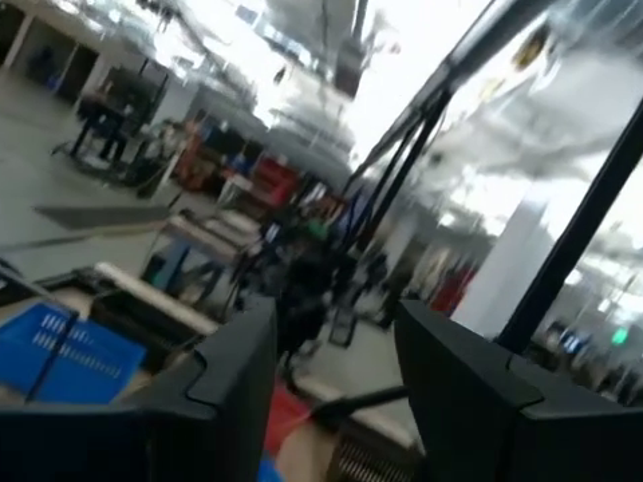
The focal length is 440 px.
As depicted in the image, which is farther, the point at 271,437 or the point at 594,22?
the point at 594,22

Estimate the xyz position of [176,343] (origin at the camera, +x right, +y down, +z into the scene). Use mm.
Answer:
(-256, 180, 750)

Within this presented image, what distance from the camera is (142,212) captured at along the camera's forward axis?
4.71 m

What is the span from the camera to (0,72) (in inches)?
166.31

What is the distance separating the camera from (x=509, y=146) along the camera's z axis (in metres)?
3.68

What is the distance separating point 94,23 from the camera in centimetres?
443.1

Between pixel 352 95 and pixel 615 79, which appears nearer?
pixel 615 79

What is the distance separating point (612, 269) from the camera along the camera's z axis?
3.37 m

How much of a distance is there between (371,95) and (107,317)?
383.5cm

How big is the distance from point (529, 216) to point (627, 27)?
1476mm

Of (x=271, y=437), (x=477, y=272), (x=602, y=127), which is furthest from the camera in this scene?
(x=477, y=272)

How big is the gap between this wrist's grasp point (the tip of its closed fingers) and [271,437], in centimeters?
55.5

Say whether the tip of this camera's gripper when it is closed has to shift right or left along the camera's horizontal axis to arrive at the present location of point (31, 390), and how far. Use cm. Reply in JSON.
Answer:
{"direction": "left", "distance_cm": 33.0}

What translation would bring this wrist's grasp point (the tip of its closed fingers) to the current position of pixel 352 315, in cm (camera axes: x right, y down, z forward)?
(4.1, 9.2, 54.7)

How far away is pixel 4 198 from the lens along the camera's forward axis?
125.36 inches

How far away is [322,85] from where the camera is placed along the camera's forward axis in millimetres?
4250

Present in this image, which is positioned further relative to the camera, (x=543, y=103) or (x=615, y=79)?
(x=543, y=103)

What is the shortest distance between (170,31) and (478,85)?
306.4cm

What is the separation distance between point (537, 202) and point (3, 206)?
4.06 meters

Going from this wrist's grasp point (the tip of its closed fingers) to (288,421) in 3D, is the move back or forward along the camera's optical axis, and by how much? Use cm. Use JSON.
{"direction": "forward", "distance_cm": 56.2}

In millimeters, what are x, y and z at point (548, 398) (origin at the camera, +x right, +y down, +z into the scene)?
(32, 22, 61)

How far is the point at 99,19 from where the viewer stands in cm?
441.2

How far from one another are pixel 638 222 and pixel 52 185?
16.416 feet

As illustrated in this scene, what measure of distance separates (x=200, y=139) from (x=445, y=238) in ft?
8.67

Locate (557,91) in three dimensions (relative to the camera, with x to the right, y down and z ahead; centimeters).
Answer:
(164.1, -103.7, 306.7)

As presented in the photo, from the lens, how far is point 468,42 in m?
2.80

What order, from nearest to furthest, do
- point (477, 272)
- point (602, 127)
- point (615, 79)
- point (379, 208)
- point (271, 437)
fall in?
point (271, 437) → point (379, 208) → point (615, 79) → point (602, 127) → point (477, 272)
